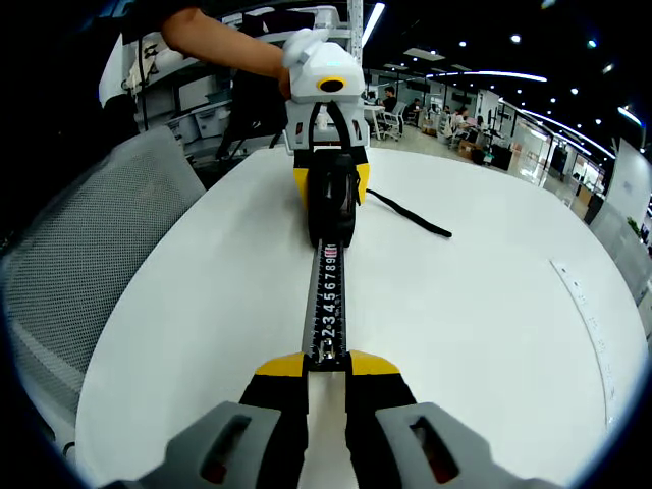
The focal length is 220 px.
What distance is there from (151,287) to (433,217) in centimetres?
36.3

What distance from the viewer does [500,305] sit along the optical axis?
0.160m

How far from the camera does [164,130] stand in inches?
9.66

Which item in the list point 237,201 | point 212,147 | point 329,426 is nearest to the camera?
point 329,426

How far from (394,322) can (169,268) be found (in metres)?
0.238

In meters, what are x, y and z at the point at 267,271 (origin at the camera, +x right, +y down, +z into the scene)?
(-0.058, 0.019, 0.196)

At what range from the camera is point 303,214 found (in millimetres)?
272

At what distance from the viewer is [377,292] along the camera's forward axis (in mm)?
179

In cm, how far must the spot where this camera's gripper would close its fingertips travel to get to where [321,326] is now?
1.8

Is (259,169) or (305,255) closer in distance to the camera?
(305,255)

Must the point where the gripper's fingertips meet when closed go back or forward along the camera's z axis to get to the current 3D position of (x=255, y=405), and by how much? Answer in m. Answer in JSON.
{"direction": "back", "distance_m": 0.066}

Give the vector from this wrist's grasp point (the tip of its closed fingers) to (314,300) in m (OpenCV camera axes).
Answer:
(-0.015, -0.027, 0.026)

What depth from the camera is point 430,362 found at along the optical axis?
12.9cm

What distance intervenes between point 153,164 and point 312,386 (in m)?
0.365

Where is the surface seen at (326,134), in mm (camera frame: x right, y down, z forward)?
(-13, -549, 908)

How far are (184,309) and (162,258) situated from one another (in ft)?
0.323

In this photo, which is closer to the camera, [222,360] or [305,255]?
[222,360]

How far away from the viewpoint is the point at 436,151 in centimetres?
339.9

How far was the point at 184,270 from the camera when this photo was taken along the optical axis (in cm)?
19.4

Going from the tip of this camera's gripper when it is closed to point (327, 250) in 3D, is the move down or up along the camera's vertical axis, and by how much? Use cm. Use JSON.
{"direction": "up", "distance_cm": 6.3}

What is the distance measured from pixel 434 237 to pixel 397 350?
0.509 feet

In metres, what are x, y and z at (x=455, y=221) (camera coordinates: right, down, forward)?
(0.182, -0.043, 0.269)

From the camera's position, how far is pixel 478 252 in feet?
0.723

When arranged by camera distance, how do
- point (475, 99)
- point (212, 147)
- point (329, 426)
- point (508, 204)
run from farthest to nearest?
1. point (475, 99)
2. point (212, 147)
3. point (508, 204)
4. point (329, 426)

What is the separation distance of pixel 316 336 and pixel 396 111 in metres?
4.697

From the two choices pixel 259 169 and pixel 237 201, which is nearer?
pixel 237 201

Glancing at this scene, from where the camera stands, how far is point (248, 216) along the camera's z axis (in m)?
0.269
